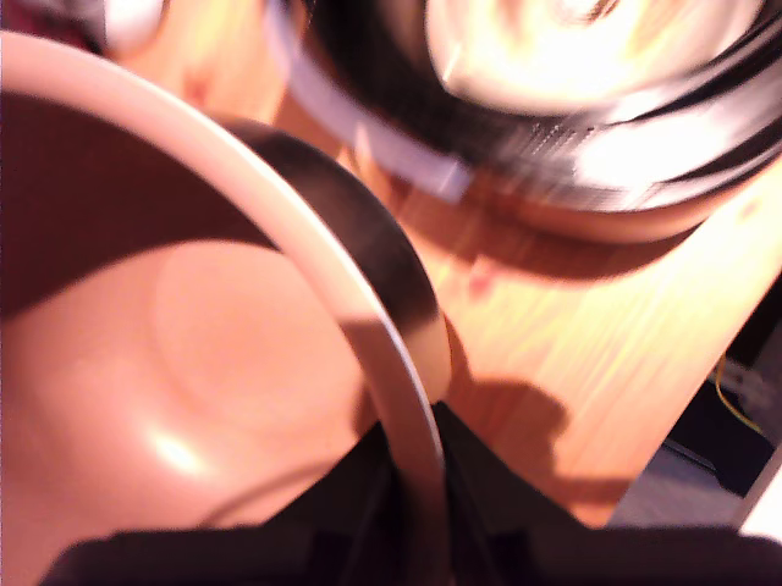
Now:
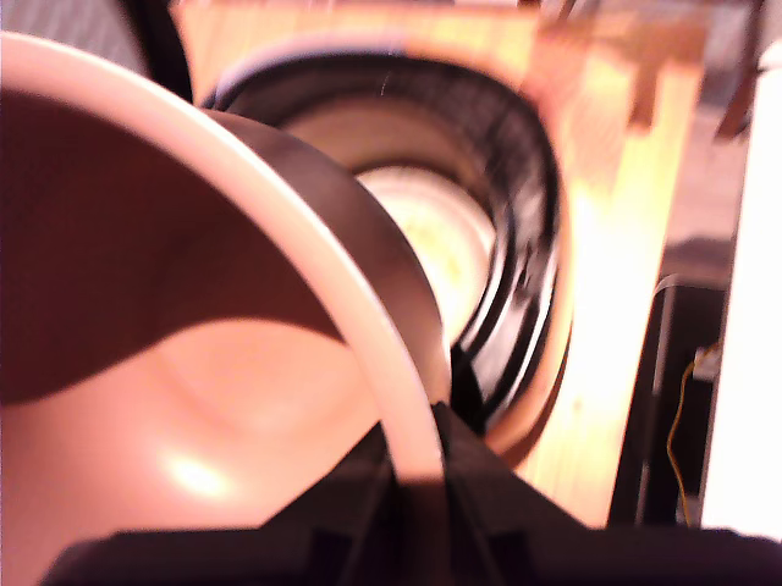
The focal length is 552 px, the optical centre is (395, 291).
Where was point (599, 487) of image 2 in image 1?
[744, 305]
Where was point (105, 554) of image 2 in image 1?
on the gripper
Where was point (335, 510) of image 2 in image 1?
on the gripper
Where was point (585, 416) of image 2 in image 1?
[760, 225]
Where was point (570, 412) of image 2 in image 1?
[742, 216]
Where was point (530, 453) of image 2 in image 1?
[676, 252]
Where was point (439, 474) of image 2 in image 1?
moved
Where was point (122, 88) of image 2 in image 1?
moved
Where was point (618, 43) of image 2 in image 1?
out of view
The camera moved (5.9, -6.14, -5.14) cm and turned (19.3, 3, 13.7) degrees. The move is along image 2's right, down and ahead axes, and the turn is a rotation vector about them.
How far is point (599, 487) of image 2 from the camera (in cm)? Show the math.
In image 1: (744, 305)
Lens distortion: small
Corrected for the turn = (744, 305) rotated by (-19.3, -3, -13.7) degrees = (734, 411)
Shift in x = 734 - 599 = 135 px
Pixels from centre = 734 - 395 = 339 px
Depth = (focal length * move right - pixels from centre * move ahead) / shift = (552 * 5.9 - 339 * (-5.14)) / 135 = (3256.8 - (-1742.46)) / 135 = 4999.26 / 135 = 37.0 cm
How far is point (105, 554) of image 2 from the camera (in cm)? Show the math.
In image 1: it moves with the camera, so can't triangulate
Depth ~ 5.7 cm
